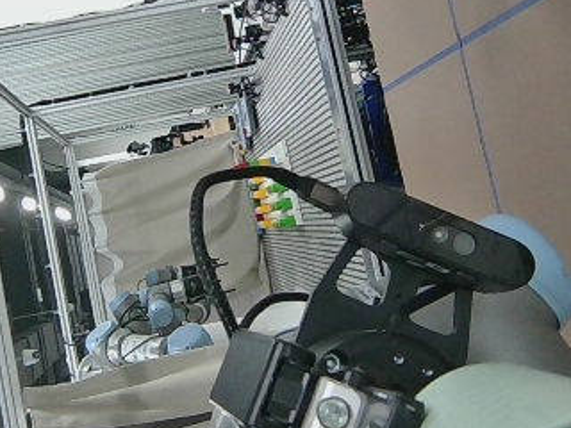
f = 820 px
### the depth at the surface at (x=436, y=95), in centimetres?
124.7 centimetres.

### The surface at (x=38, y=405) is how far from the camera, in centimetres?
195.5 centimetres.

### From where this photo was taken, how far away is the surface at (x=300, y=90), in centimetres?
255.8 centimetres.

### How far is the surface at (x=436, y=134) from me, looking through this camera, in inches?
50.7 inches.

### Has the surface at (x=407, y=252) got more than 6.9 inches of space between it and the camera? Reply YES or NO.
YES.

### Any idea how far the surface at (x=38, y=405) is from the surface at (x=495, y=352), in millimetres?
1737 millimetres.

